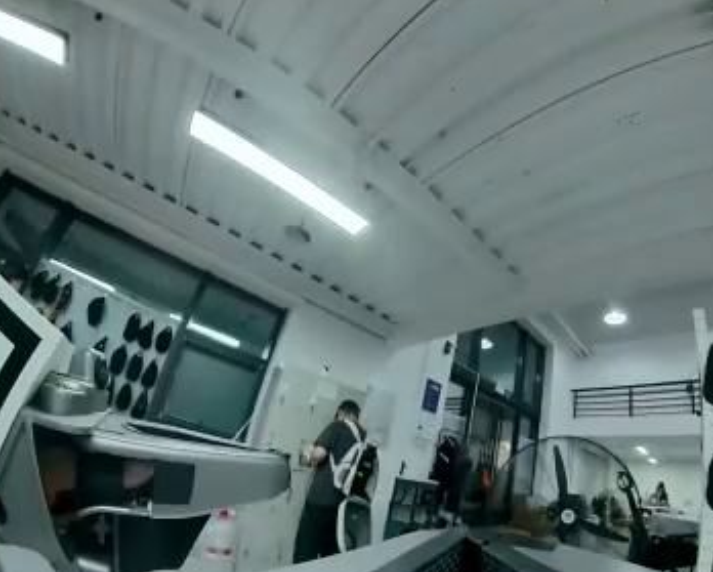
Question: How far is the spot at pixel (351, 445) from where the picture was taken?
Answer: 210.6 centimeters

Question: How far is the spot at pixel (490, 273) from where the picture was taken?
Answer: 231.8 centimeters

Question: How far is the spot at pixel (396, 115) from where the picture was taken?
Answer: 176.3 centimeters

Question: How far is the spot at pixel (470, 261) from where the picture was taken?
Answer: 227.1 centimeters

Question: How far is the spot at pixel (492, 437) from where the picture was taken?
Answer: 455.6 centimeters

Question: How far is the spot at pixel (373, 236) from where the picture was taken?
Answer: 273.5 centimeters

